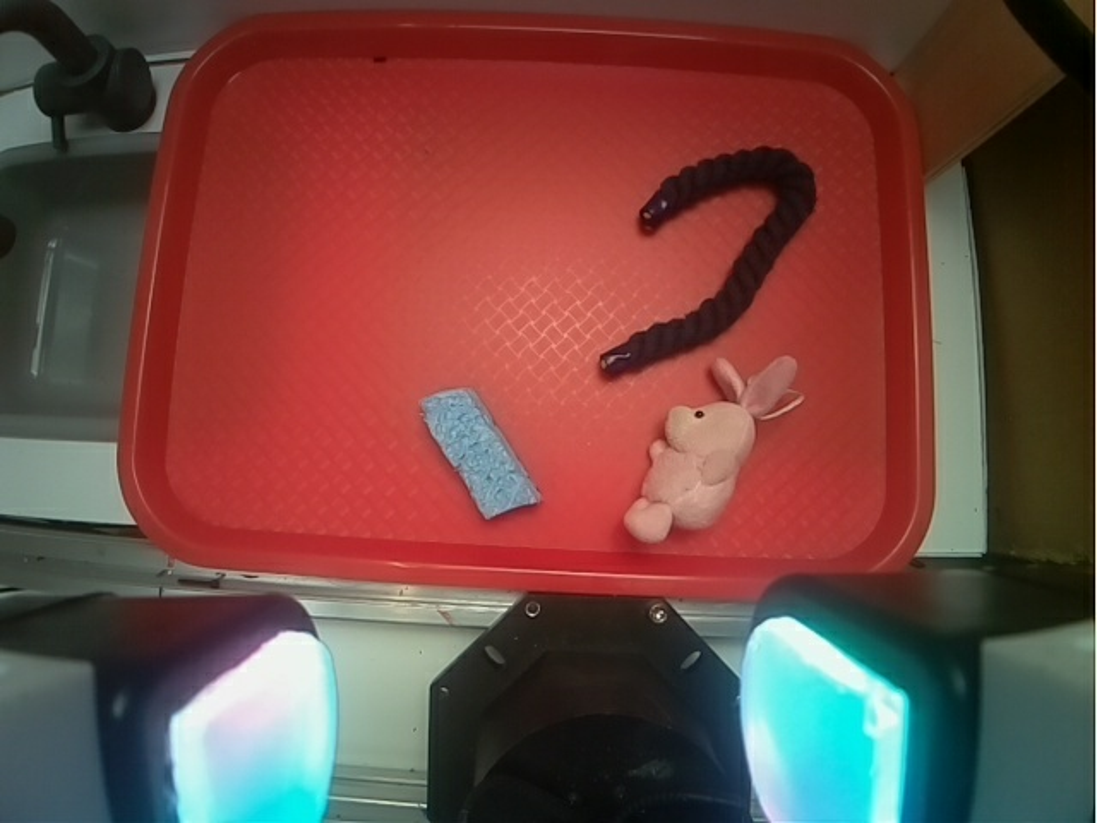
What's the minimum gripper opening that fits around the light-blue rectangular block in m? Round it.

0.03m

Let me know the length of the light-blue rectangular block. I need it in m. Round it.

0.07m

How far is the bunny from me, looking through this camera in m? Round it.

0.26m

